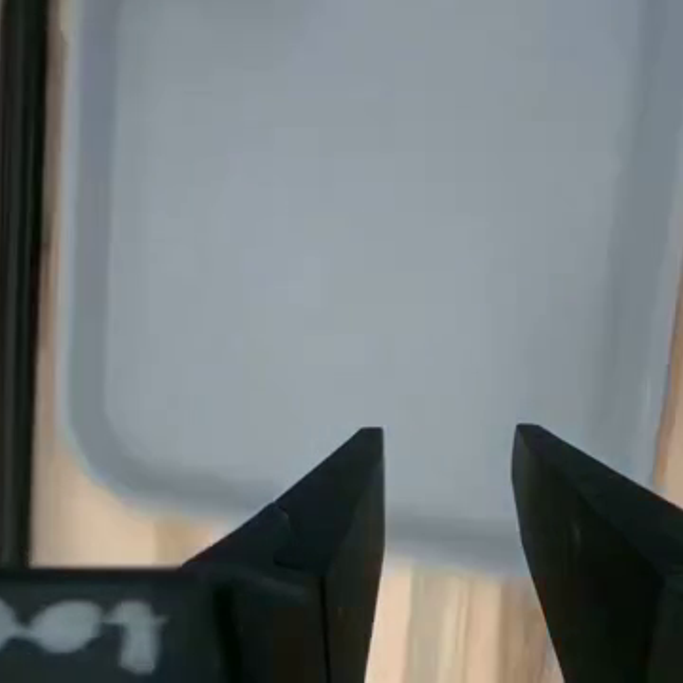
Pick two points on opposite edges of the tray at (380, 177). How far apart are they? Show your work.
Physical size ≈ 35.3 cm
Edges: (61, 285), (676, 285)
Size in the image = 676 − 61 = 615 px
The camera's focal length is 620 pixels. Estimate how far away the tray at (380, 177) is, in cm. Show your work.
Depth = focal length × physical size ÷ size in the image = 620 × 35.3 ÷ 615 = 35.6 cm
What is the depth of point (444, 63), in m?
0.331
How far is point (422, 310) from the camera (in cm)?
34.6
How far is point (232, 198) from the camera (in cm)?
36.4
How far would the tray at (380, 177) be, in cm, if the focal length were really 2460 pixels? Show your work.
Depth = focal length × physical size ÷ size in the image = 2460 × 35.3 ÷ 615 = 141.2 cm
